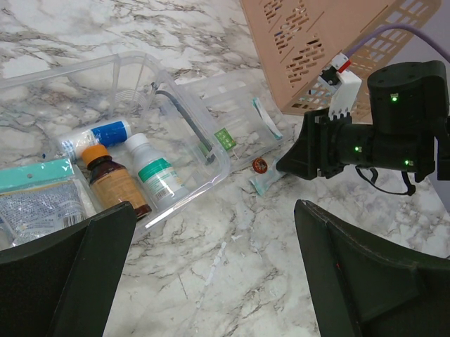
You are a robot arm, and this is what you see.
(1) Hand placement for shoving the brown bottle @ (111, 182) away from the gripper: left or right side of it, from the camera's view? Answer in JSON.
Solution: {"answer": "right"}
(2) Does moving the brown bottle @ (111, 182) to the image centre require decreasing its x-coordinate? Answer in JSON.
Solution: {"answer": "no"}
